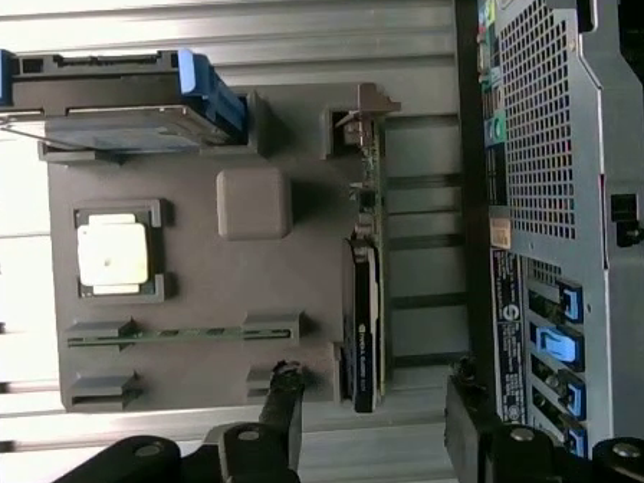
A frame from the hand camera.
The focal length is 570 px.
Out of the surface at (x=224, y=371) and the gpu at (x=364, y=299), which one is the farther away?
the surface at (x=224, y=371)
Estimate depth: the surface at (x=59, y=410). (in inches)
15.4 inches
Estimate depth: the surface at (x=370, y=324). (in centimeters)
29.7 centimeters
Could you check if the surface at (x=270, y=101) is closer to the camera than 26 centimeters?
no
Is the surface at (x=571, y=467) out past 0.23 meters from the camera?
no
